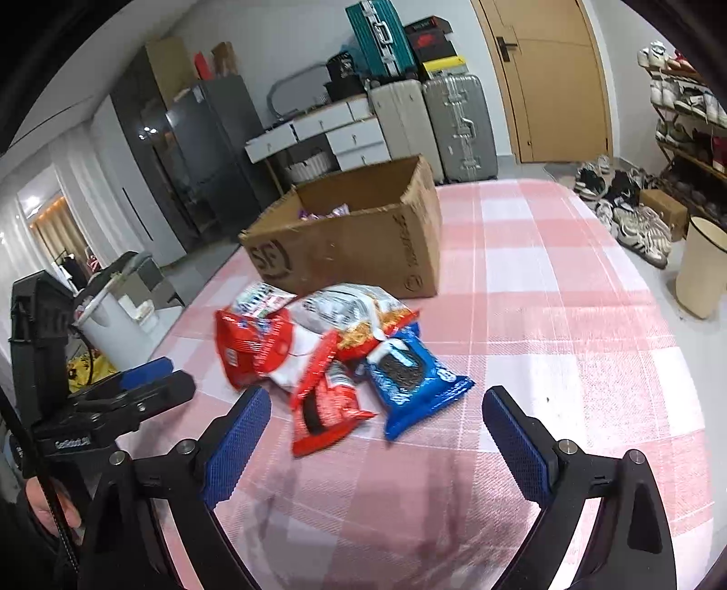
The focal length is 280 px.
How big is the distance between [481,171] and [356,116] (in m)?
1.01

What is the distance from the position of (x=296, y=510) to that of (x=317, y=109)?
233.2 cm

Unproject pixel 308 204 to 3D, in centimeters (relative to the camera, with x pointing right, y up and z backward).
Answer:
(-11.7, 18.9, -44.6)

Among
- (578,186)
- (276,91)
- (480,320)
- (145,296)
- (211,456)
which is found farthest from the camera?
(276,91)

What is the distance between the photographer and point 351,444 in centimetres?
20.2

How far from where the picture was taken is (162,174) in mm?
2056

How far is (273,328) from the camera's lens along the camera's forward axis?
234mm

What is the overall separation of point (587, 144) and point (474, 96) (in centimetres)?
127.5

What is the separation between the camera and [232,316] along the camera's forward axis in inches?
9.86

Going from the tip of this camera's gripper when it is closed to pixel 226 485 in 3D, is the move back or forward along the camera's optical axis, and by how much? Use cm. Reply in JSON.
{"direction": "back", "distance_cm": 6.4}

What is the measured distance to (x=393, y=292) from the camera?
0.31 m

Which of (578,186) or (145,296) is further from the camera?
(578,186)

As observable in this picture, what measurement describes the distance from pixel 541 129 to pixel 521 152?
31.9 centimetres

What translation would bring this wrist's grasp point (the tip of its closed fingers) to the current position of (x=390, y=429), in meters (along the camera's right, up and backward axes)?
(0.009, -0.048, -0.063)

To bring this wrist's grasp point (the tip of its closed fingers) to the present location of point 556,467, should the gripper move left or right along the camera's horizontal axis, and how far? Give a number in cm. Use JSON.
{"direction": "right", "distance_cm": 5.1}

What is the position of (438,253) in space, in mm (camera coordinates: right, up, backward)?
(74, 73, -327)

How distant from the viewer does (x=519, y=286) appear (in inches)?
10.66

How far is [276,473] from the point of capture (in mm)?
196

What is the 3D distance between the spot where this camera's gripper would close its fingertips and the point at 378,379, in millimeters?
79

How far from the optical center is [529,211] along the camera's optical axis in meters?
0.38

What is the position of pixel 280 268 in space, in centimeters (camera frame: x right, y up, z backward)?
(-11.9, 5.6, -32.7)

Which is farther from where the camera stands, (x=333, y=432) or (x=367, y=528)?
(x=333, y=432)

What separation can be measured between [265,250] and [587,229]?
442mm

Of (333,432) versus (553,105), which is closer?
(333,432)

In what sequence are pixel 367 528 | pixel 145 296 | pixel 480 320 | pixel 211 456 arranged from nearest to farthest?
pixel 211 456 < pixel 367 528 < pixel 480 320 < pixel 145 296

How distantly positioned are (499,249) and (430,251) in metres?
0.12

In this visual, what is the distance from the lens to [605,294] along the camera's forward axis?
22.0 cm
